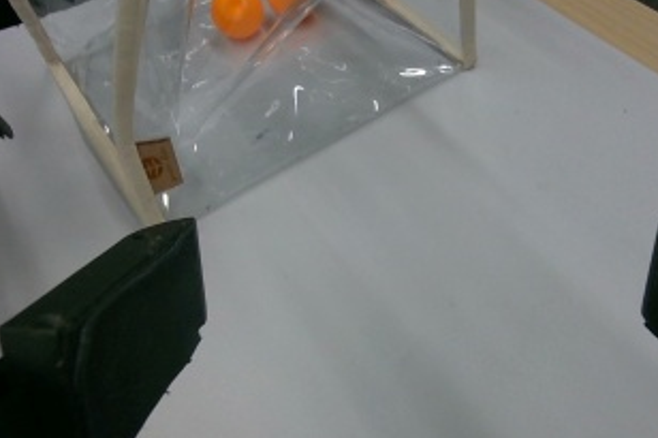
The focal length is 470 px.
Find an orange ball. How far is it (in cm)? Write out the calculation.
Pixel: (238, 13)
Opposite edges: (212, 11), (263, 11)
Apparent span = 263 - 212 = 51 px
Physical span: about 4.1 cm
Distance from the camera = focal length * physical span / apparent span = 470 * 4.1 / 51 = 37.8 cm
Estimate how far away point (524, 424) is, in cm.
20.8
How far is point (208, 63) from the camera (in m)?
0.356
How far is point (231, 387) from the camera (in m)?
0.221
